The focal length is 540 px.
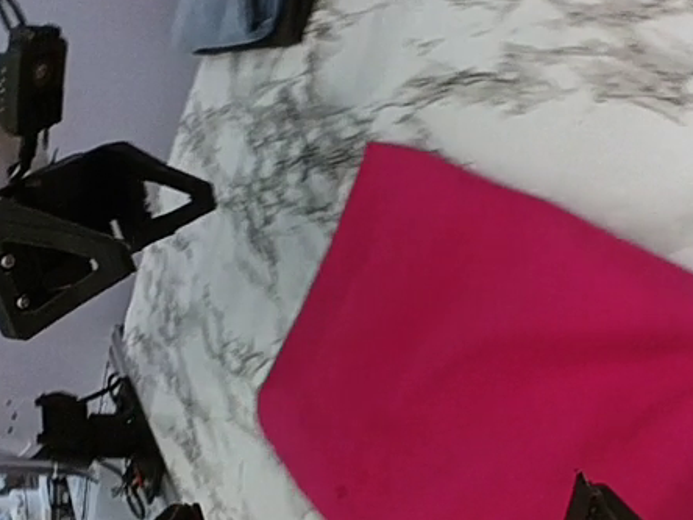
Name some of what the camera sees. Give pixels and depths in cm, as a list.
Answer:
- T-shirt [539, 375]: 22.1 cm

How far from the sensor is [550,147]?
245 millimetres

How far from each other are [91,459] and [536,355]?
590 millimetres

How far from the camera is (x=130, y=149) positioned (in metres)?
0.30

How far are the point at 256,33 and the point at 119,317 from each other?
0.55m

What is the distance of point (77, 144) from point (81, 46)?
135 millimetres

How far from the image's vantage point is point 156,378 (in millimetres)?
624

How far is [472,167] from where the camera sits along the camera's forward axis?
283 mm

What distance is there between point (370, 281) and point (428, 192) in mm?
63

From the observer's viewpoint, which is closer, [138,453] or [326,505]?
[326,505]

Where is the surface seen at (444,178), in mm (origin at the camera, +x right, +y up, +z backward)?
(53, 44, -286)

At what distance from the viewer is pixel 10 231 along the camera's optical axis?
0.687 feet

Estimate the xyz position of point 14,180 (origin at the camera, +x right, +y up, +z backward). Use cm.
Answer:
(-18.4, 4.4, -25.7)

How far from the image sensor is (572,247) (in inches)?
8.57

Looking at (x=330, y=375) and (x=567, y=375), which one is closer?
(x=567, y=375)

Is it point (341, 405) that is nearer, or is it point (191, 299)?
point (341, 405)

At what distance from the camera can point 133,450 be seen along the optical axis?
636mm

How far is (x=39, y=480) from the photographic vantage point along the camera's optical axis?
1326mm
